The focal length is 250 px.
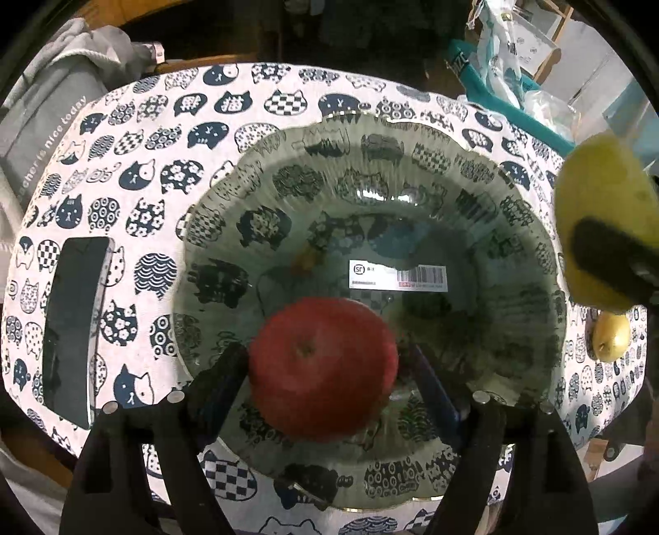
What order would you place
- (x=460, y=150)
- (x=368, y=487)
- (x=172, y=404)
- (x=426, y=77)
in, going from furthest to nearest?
(x=426, y=77) → (x=460, y=150) → (x=368, y=487) → (x=172, y=404)

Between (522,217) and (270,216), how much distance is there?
0.225 meters

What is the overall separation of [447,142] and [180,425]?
225mm

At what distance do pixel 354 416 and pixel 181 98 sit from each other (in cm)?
30.7

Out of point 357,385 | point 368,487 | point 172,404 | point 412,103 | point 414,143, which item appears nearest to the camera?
point 172,404

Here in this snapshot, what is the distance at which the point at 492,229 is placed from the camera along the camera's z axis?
18.1cm

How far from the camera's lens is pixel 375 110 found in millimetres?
200

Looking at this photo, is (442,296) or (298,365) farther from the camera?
(442,296)

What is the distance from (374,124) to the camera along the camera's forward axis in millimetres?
174

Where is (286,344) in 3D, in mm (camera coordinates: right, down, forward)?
(-15, 24, 89)

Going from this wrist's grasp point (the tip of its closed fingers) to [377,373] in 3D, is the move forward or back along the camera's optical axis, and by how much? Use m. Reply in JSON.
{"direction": "back", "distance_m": 0.045}

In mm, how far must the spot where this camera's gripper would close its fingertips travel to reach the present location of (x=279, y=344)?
45

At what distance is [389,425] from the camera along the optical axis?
0.462ft

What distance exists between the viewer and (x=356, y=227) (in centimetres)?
18.3

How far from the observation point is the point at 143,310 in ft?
0.485

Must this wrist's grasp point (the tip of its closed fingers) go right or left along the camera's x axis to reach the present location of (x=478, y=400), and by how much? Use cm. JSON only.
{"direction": "right", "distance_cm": 5.0}

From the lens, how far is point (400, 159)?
197 mm

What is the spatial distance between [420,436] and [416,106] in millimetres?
289

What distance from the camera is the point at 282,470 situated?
11.6cm

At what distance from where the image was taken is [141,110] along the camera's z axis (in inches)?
6.84

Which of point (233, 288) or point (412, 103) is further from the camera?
point (412, 103)

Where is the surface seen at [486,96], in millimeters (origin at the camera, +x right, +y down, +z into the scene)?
(285, -327, 297)

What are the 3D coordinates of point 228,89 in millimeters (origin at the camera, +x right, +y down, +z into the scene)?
(-101, -191, 189)

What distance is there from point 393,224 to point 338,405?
0.141m

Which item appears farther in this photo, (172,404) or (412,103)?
(412,103)

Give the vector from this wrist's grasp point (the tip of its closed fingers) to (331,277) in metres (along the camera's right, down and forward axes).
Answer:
(0.003, -0.035, 0.040)

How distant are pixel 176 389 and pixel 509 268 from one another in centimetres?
26.5
